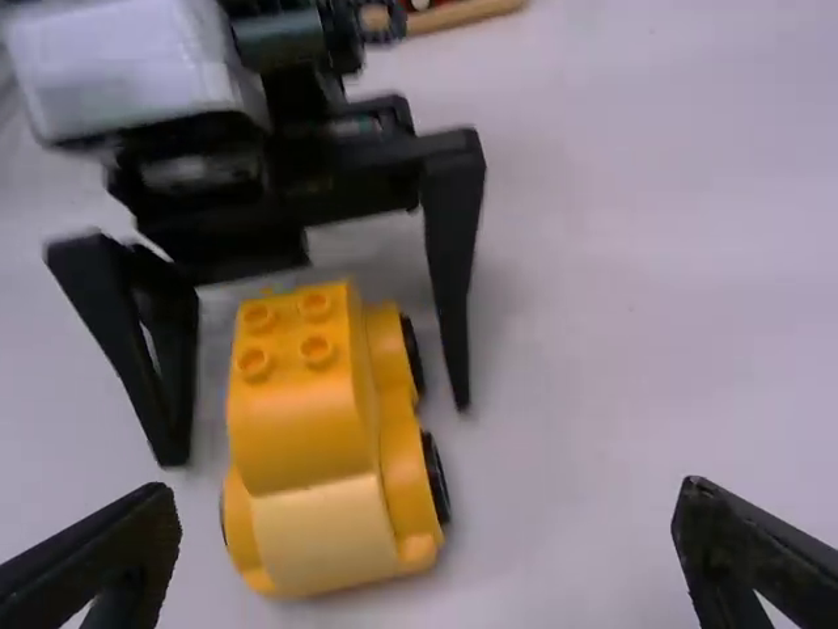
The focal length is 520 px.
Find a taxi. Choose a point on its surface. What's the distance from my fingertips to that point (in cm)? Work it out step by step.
Where the fingertips would meet: at (424, 509), depth ≈ 9.5 cm
Taxi: at (316, 408), depth ≈ 12.4 cm
Forward = object depth - fingertip depth = 12.4 - 9.5 = 2.9 cm
Right of the fingertips ≈ -2.6 cm
Down from the fingertips ≈ -1.4 cm
Straight-line distance = √(forward² + right² + down²) = √(2.9² + (-2.6)² + (-1.4)²) = 4.1 cm
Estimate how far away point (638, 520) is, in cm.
14.4
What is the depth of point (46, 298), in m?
0.262
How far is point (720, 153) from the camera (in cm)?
25.1
